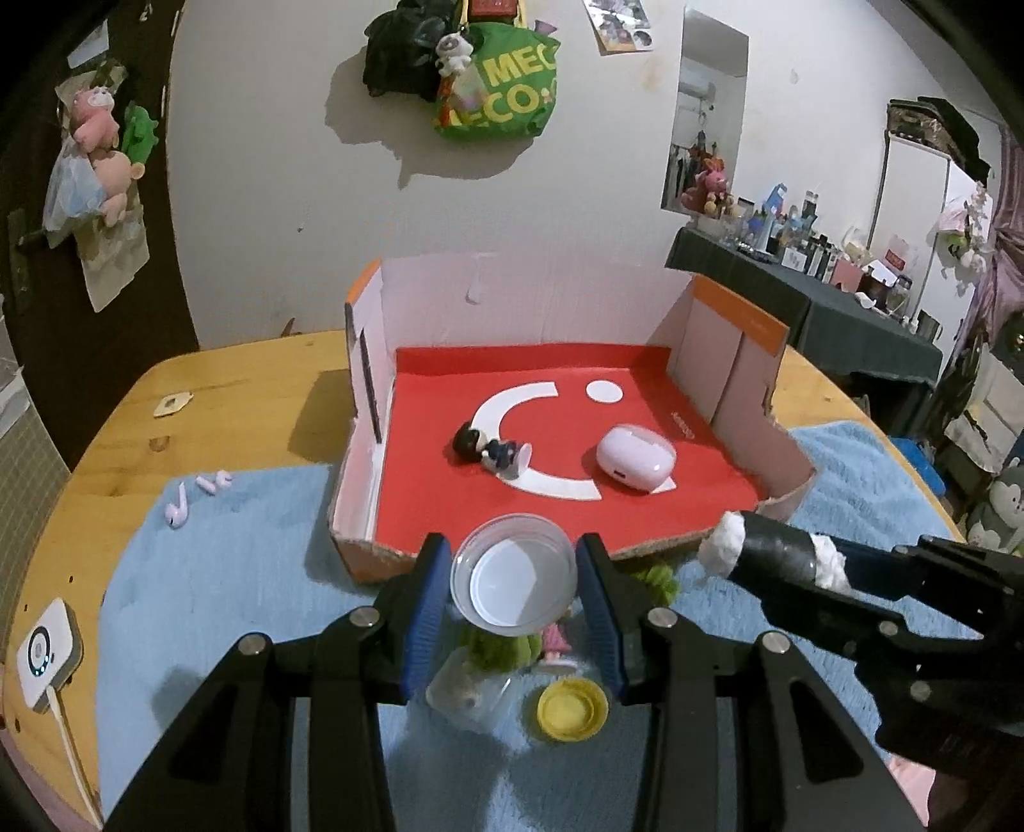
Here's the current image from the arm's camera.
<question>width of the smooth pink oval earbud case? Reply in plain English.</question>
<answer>Around 2.0in, I'd say.</answer>
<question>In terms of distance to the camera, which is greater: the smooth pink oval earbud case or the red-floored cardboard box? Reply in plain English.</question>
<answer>It would be the red-floored cardboard box.</answer>
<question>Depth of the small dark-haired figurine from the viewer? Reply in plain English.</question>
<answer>9.9in or so.</answer>
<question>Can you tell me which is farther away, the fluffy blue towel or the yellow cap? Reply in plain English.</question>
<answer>The more distant is the fluffy blue towel.</answer>
